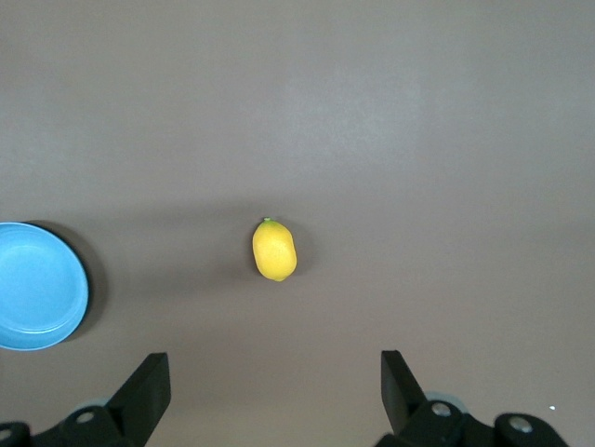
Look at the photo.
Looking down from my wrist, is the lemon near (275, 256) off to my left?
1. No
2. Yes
2. Yes
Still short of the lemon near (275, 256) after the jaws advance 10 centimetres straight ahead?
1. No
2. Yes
2. Yes
